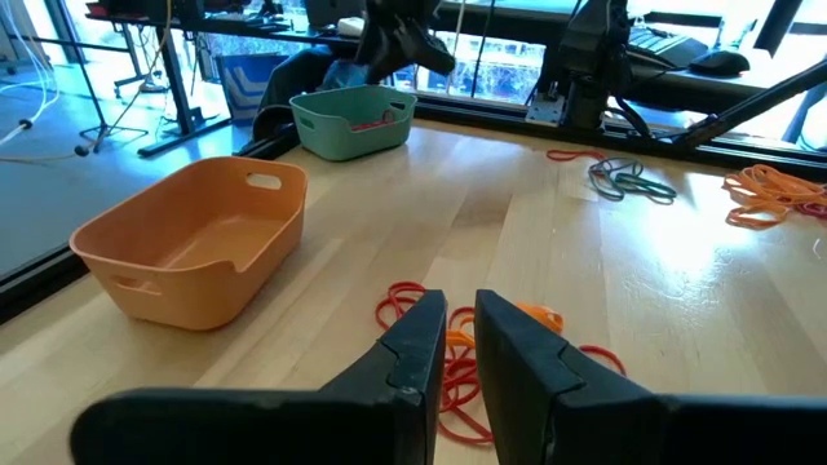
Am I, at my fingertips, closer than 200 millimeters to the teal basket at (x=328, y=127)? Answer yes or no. no
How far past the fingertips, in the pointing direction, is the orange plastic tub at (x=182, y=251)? About 21.3 centimeters, forward only.
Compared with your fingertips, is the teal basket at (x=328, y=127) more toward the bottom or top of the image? The teal basket at (x=328, y=127) is closer to the top edge than the fingertips.
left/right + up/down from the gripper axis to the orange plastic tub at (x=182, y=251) Move the gripper 19.9 centimeters to the left and 7.0 centimeters down.
